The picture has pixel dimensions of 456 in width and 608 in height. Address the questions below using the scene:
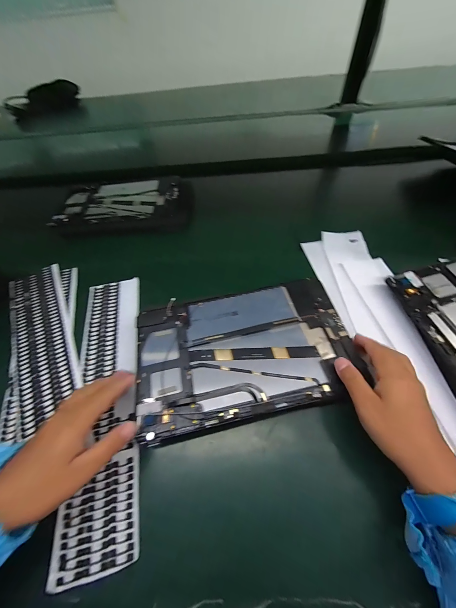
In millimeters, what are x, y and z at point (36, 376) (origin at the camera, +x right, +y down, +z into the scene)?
(-232, 87, 290)

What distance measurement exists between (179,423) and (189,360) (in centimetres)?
6.4

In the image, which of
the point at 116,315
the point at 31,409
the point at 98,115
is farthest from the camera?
the point at 98,115

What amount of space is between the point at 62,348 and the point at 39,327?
55 millimetres

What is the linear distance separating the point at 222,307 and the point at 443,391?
0.853ft

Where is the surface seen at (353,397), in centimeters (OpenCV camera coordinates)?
(11.2, 8.3, 21.4)

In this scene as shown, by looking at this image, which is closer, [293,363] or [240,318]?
[293,363]

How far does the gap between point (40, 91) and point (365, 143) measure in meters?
1.211

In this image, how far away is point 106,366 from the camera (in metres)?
0.299

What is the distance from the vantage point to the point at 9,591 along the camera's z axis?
0.193 meters

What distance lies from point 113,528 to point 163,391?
0.117m

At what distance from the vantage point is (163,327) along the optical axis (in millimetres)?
296

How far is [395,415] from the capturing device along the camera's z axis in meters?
0.191

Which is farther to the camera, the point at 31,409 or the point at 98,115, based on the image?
the point at 98,115

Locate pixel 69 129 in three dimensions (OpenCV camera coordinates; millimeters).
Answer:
(-684, -756, 1038)

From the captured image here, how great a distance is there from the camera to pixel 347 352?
260 mm

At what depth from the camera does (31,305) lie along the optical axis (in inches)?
13.93

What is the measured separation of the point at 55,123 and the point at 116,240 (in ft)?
3.263

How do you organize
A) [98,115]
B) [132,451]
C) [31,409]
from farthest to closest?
[98,115], [31,409], [132,451]

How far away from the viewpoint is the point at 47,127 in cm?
98.1

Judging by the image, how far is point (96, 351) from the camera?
12.28 inches

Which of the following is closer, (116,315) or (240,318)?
(240,318)

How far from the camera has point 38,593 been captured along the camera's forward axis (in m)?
0.191
